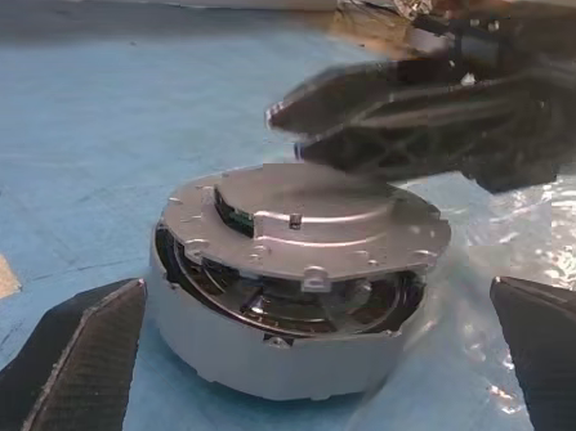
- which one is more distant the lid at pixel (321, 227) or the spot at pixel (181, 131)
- Farther: the spot at pixel (181, 131)
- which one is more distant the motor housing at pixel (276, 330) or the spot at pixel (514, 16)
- Farther: the spot at pixel (514, 16)
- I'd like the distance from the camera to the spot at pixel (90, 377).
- About 7 cm.
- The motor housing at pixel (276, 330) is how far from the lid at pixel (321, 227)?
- Approximately 3 cm.
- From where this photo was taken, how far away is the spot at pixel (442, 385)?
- About 18 cm from the camera.
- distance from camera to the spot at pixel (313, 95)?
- Maybe 18 cm.
